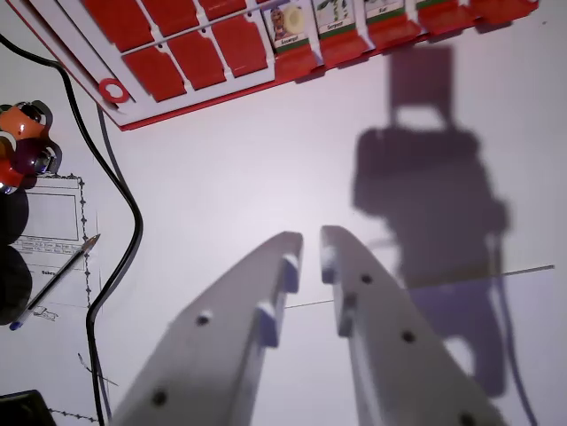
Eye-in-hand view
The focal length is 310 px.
The span of the red flap board seen at (221, 44) from edge to edge is 3 centimeters.
The distance from the camera to the plain white tabletop seen at (266, 177) is 24 centimeters.
Going straight from the plain white tabletop seen at (266, 177) to the pencil seen at (58, 277) covers 22 centimeters.
Looking through the camera, the printed paper sheet seen at (53, 222) is about 28 centimeters away.
